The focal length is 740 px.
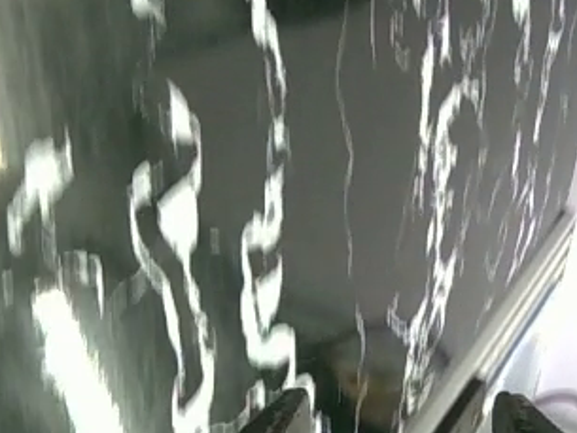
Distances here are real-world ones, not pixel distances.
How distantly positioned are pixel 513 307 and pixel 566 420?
311 mm

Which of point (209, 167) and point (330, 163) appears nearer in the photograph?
point (209, 167)

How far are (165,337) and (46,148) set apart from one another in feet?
0.246

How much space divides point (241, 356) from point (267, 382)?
0.090 ft

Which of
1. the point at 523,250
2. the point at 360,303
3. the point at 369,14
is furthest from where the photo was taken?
the point at 523,250

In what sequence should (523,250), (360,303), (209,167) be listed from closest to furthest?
(209,167) < (360,303) < (523,250)

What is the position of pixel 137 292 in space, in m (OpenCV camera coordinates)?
(-0.040, 0.021, 0.209)

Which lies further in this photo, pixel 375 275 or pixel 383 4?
pixel 375 275

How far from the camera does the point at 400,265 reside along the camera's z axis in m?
0.357

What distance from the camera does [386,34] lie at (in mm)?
274

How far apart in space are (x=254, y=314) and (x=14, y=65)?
127mm

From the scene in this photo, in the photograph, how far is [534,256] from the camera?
615 millimetres

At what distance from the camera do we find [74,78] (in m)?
0.171

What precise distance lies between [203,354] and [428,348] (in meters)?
0.227

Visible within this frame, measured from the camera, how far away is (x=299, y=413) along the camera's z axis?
0.403 feet

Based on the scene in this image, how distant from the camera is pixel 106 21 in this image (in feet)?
0.568

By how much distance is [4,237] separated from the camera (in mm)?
169

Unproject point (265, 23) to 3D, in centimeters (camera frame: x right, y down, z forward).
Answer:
(-0.5, -5.3, 21.6)

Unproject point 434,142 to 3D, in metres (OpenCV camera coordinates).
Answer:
(0.068, -0.034, 0.341)

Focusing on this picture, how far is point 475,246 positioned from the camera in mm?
446

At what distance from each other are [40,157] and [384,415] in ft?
0.959

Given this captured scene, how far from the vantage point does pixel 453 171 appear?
37.3 centimetres
